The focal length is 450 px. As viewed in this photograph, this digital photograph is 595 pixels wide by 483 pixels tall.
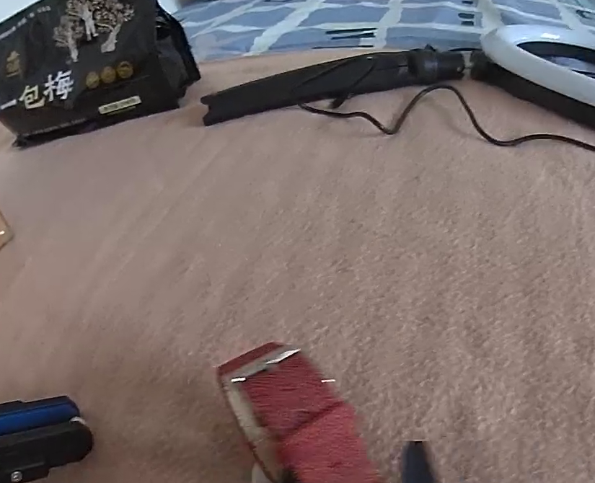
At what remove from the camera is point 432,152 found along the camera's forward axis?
255 millimetres

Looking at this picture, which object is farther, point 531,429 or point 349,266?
point 349,266

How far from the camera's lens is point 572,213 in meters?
0.199

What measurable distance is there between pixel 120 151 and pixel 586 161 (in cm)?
34.2

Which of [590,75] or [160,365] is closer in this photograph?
[160,365]

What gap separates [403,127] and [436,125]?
0.022 metres

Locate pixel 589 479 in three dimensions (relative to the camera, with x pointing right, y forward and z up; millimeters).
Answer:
(93, 104, -72)

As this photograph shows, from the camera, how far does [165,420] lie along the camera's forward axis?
6.09 inches

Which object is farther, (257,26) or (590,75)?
(257,26)

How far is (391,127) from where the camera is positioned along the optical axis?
287mm

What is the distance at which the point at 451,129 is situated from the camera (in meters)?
0.275

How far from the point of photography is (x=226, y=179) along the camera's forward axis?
0.272 meters

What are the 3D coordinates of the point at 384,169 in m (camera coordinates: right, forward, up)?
(0.048, 0.250, 0.042)

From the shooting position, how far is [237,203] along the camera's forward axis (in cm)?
25.0

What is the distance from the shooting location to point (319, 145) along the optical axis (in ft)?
0.925

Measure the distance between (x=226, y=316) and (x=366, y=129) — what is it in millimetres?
166

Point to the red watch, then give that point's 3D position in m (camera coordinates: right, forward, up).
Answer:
(316, 437), at (0.004, 0.093, -0.044)
